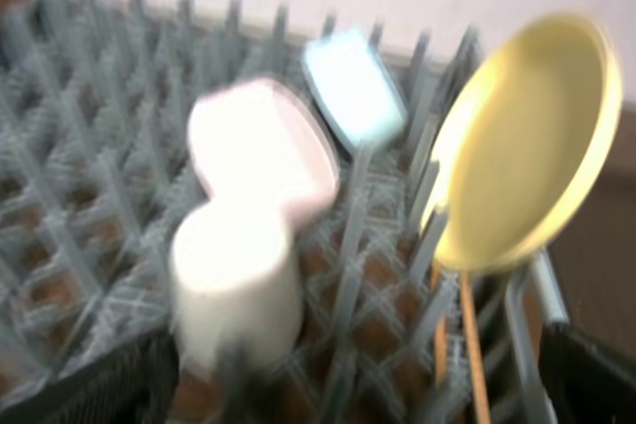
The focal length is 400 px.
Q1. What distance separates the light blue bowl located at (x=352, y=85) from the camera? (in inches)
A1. 12.6

